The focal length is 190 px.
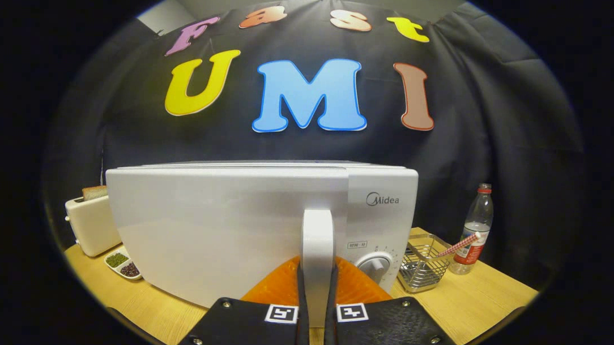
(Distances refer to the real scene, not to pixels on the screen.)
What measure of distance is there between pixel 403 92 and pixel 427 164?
0.951 ft

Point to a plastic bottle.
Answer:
(474,225)

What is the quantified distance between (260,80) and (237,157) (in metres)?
0.289

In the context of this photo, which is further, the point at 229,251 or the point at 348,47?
the point at 348,47

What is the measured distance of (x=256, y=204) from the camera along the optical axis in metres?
0.143

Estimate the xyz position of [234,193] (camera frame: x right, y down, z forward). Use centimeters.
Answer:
(-5.9, 1.9, 14.2)

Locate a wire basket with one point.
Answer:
[421,263]

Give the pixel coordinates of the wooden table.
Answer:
(487,306)

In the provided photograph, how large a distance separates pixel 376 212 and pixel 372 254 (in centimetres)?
5.1

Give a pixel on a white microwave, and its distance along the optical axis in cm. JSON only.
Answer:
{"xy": [221, 228], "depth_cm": 14.3}

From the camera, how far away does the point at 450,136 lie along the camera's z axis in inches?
20.04

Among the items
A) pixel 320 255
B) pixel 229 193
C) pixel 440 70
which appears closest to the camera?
pixel 320 255

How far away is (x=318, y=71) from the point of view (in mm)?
502

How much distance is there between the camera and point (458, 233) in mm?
509

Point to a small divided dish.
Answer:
(122, 262)

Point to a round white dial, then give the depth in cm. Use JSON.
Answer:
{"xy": [373, 265], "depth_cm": 15.3}

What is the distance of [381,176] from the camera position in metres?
0.153

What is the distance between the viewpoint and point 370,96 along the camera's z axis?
19.82 inches

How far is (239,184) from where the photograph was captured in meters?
0.142

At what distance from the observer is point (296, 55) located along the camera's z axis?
50.4cm

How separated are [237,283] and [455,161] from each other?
28.52 inches

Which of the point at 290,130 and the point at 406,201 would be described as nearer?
the point at 406,201

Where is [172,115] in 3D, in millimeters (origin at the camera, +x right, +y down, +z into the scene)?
(-484, -245, 506)
